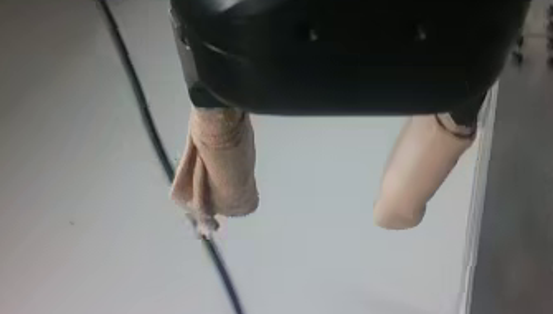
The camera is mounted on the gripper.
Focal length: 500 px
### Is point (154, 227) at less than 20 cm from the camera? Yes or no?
no

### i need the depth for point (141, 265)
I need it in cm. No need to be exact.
about 36 cm

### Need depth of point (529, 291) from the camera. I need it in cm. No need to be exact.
about 30 cm

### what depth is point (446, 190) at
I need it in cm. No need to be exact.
about 37 cm

